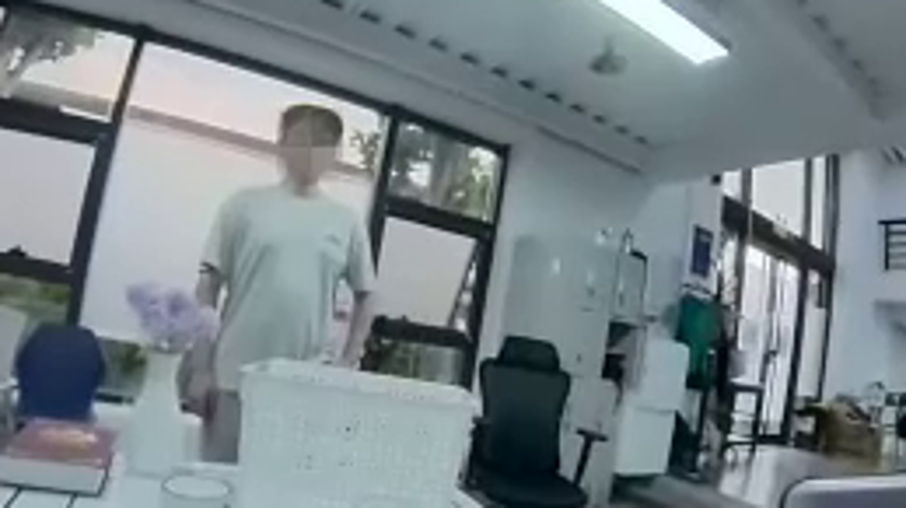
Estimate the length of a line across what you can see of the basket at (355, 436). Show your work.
Real span ~ 31.1 cm
Edges: (242, 438), (462, 453)
Span in pixels = sqrt((462 - 242)**2 + (453 - 438)**2) = 221 px
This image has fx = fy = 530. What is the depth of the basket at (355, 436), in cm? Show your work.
Distance = focal length * real span / span in pixels = 530 * 31.1 / 221 = 74.6 cm
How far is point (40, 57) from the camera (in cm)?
243.8
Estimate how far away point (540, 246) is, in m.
3.35
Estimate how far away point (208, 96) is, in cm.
292.8
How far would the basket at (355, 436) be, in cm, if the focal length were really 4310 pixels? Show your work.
Distance = focal length * real span / span in pixels = 4310 * 31.1 / 221 = 606.5 cm
